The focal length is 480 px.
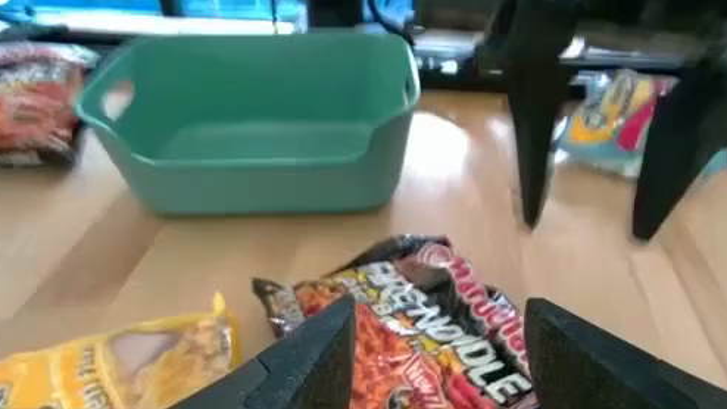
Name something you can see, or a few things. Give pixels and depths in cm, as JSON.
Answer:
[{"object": "packet", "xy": [434, 352], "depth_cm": 20.9}]

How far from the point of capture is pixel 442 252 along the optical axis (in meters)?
0.262

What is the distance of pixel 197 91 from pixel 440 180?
0.674 feet

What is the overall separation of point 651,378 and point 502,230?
0.844 feet

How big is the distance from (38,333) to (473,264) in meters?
0.244

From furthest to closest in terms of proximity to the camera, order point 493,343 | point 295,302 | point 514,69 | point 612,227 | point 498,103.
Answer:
point 498,103 → point 612,227 → point 295,302 → point 493,343 → point 514,69

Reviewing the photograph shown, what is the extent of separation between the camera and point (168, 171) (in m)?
0.292

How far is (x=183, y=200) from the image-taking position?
31.2cm

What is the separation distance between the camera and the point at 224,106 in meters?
0.406

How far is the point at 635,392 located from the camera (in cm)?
6.1

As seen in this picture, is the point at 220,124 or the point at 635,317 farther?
the point at 220,124

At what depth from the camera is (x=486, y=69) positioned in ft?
1.522

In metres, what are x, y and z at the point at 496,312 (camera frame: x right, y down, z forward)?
(0.066, 0.054, 0.231)

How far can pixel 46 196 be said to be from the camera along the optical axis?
1.162ft

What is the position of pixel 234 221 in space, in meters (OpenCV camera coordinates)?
(-0.086, 0.012, 0.328)

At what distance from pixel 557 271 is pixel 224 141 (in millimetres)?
280

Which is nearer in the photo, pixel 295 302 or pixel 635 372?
pixel 635 372

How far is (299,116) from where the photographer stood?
1.370 ft
